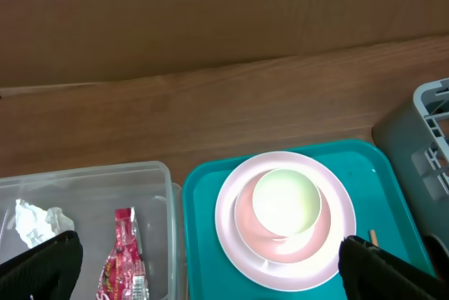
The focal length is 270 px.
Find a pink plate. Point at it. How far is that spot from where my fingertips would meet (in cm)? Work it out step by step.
Where the fingertips would meet: at (209, 246), depth ≈ 9.5 cm
Pink plate: at (298, 276), depth ≈ 34.2 cm
Forward = object depth - fingertip depth = 34.2 - 9.5 = 24.7 cm
Right of the fingertips ≈ 11.2 cm
Down from the fingertips ≈ 12.6 cm
Straight-line distance = √(forward² + right² + down²) = √(24.7² + 11.2² + 12.6²) = 29.9 cm
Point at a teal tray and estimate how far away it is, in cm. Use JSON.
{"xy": [354, 159], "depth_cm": 40.2}
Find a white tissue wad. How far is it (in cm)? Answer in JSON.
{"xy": [40, 224], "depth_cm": 36.0}
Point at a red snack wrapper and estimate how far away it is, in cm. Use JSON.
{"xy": [123, 283], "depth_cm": 35.7}
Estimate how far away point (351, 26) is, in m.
0.44
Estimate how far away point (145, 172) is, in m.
0.34
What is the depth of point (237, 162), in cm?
41.2
